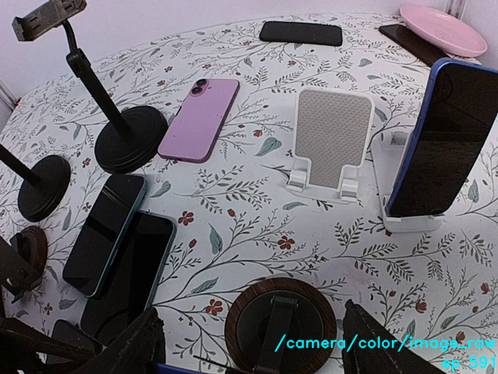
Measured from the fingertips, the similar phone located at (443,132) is 170 millimetres away.
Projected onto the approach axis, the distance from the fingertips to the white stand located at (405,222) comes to 122 millimetres.
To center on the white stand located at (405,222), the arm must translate right.
